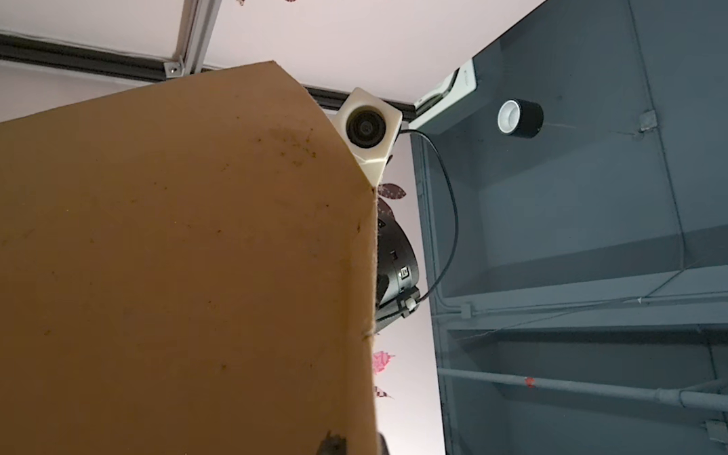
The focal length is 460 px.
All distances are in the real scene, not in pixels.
Calculate the distance from point 661,132 to point 194,27. Roughly is fine. Answer in a sentence.

That's roughly 268 centimeters.

Work out how far point 591,285 is from the camera's viewpoint. Roughly is fine. Answer in a sentence.

That's 250 centimeters.

What's the camera depth reading for point 400,376? Roughly is fine. Tell me briefly.

Around 97 centimeters.

